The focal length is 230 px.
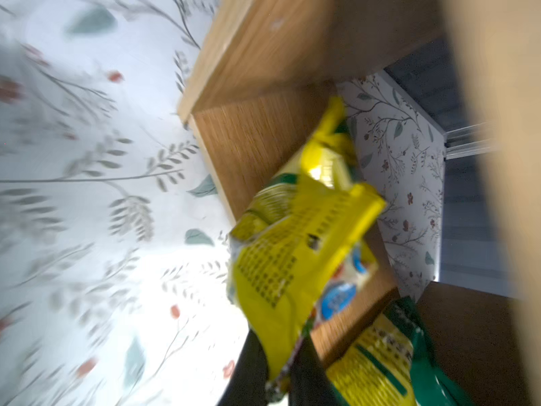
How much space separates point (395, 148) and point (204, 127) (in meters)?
0.275

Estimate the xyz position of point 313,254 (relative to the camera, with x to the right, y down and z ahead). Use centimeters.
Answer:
(1.4, 1.5, 7.2)

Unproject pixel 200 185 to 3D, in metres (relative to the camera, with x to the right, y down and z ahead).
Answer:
(-0.052, -0.012, 0.173)

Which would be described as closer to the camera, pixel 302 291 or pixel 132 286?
pixel 302 291

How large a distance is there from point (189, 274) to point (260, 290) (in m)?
0.108

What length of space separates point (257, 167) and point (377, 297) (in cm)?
18.7

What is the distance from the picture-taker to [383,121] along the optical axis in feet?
0.998

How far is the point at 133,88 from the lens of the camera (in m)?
0.154

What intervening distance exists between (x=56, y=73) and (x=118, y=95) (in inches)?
1.16

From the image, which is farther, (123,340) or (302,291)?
(123,340)

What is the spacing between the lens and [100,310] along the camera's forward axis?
0.461 feet

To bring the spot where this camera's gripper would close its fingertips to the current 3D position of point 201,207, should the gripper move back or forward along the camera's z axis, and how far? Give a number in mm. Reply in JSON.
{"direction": "forward", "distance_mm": 77}

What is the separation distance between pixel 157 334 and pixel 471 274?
51.1 centimetres

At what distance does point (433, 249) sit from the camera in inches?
14.05

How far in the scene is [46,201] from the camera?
0.430 feet

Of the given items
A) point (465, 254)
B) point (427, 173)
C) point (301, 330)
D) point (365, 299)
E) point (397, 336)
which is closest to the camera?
point (301, 330)

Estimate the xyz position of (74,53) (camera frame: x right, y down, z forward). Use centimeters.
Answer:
(-11.7, -8.3, 13.9)

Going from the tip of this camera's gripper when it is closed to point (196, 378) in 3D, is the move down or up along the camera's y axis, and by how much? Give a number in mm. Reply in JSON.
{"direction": "down", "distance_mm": 66}

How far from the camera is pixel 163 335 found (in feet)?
0.513

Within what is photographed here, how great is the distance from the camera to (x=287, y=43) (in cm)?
10.9

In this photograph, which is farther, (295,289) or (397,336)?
(397,336)

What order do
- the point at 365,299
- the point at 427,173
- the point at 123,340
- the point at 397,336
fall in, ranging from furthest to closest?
the point at 427,173, the point at 365,299, the point at 397,336, the point at 123,340

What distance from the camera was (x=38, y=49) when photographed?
5.19 inches

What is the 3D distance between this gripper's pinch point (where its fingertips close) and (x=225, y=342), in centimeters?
10.3

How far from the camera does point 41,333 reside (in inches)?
5.03

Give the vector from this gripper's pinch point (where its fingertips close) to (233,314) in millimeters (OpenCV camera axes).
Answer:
(-34, 32, 85)

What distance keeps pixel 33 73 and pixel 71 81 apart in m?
0.016
